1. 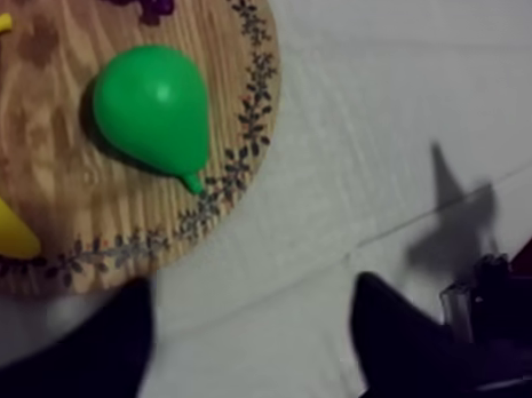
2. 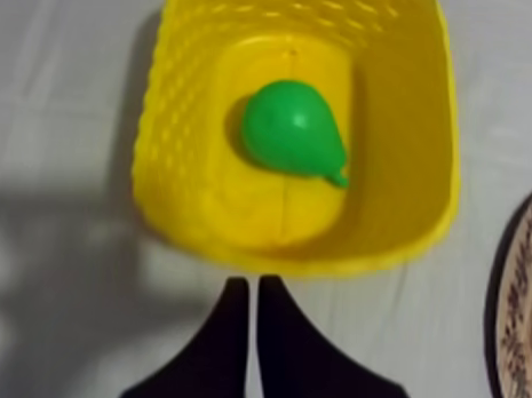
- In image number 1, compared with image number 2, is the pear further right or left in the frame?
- left
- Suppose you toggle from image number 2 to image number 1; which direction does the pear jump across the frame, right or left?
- left
